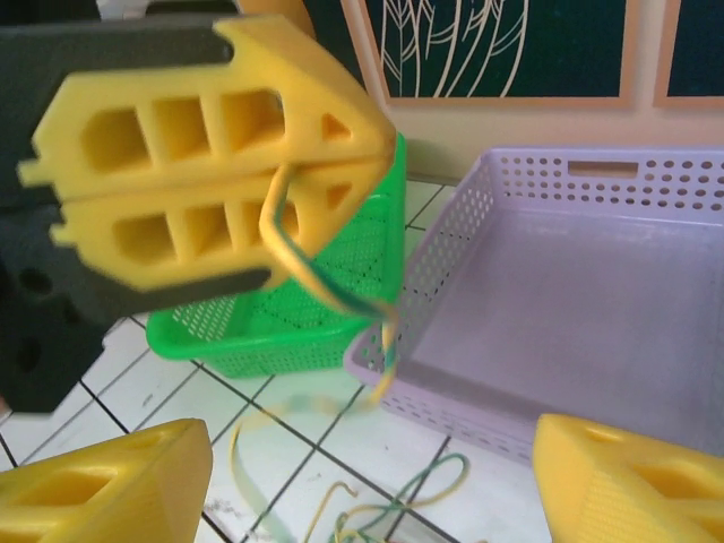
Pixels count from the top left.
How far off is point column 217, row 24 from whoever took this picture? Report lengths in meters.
It's 0.068 meters away.
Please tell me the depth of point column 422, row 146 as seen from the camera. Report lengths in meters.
0.681 meters from the camera.
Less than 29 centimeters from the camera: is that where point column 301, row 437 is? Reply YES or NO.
NO
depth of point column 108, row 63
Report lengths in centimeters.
6.6 centimeters, roughly.
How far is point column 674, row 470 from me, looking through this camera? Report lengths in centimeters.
Somewhere near 7.0 centimeters.
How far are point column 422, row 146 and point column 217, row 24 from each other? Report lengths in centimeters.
roughly 64.5 centimeters
